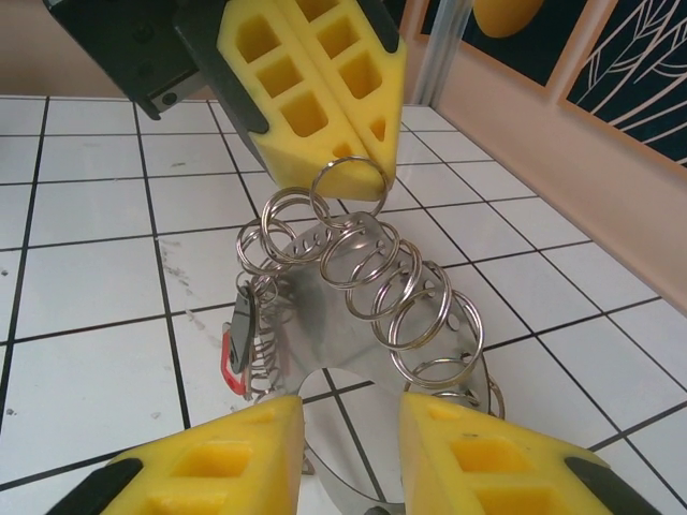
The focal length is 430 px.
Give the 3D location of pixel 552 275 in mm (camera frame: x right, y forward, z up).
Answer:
(228, 459, -14)

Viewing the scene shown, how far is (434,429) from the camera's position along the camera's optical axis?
0.07 meters

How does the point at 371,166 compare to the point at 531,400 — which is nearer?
the point at 371,166

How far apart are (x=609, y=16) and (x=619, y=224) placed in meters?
0.26

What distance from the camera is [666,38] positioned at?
1.551 ft

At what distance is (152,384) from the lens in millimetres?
280

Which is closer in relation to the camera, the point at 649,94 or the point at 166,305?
the point at 166,305

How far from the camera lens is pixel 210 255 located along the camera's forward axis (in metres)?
0.38

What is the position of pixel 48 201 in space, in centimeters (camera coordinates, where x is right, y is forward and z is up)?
(-27.7, 39.5, 5.7)

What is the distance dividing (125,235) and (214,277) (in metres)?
0.10

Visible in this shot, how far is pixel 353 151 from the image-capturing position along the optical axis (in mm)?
116

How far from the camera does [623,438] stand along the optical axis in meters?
0.32

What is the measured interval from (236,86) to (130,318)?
0.26m

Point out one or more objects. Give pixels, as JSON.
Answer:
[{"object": "red tag", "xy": [228, 370]}, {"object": "keyring", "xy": [397, 279]}]

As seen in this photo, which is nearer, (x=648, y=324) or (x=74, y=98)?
(x=648, y=324)

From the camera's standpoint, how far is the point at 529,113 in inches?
25.34

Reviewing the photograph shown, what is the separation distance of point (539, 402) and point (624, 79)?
42.9cm

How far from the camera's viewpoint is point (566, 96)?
23.10 inches
